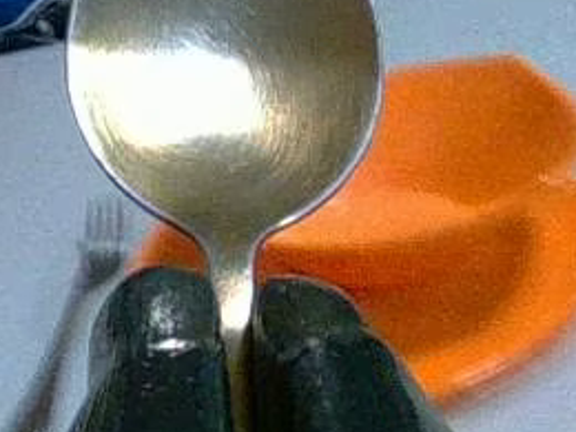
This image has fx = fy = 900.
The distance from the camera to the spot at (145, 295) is 8.4 cm.
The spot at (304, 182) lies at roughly 11.9 cm from the camera.
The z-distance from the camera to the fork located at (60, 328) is 40.9 cm.
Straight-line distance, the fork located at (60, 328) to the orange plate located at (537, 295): 20.7 cm.
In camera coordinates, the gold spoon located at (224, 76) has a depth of 12.1 cm.
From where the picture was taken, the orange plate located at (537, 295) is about 35.0 cm away.
